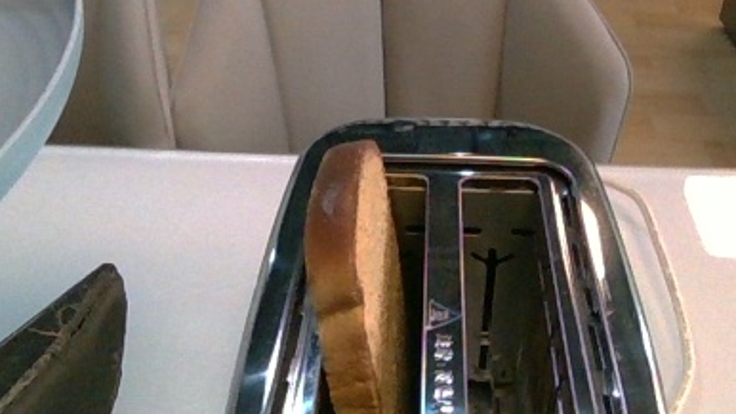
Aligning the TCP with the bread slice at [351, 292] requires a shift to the left.
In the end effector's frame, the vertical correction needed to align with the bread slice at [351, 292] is 11 centimetres down.
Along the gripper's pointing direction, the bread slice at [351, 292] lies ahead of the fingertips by 13 centimetres.
